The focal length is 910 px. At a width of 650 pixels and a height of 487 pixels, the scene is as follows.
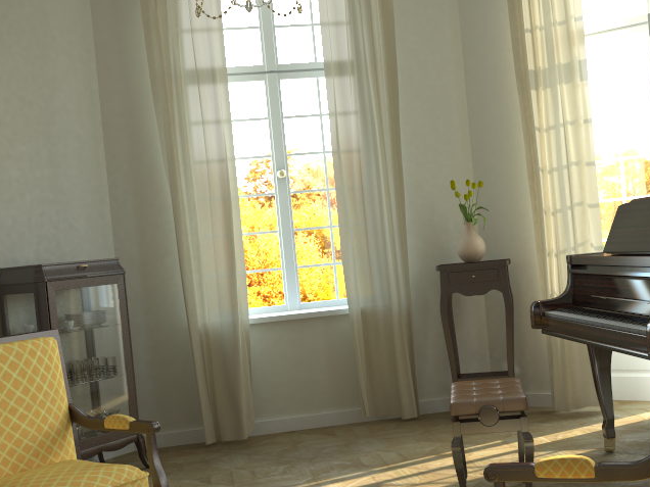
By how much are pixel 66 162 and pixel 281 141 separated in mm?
1595

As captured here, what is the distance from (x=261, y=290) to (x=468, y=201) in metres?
1.73

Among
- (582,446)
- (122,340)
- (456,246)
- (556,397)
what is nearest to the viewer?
(582,446)

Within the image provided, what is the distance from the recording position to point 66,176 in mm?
6312

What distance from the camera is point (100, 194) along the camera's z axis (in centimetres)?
652

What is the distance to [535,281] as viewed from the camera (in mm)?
6600

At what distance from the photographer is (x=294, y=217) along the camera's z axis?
23.1ft

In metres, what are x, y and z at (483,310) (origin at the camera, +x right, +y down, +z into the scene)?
(1.22, 0.52, 6.87)

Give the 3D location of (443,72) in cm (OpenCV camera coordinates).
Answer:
(90, -130, 686)

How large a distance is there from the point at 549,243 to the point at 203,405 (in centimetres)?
268

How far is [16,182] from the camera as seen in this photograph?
601 centimetres

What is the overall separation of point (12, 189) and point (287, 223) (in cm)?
200

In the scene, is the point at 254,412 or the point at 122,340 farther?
the point at 254,412

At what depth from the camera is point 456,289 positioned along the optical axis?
6.42 m

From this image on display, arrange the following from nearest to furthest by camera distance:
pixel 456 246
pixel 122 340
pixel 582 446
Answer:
pixel 582 446 < pixel 122 340 < pixel 456 246

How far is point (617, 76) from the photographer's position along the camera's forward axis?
6.45 metres

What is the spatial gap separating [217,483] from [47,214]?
216 cm

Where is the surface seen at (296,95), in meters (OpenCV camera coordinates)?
(-0.21, -1.14, 7.05)

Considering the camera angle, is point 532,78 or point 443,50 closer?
point 532,78

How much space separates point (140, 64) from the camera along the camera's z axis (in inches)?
260

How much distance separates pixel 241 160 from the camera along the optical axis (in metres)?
7.00

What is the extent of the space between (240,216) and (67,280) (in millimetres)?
1381
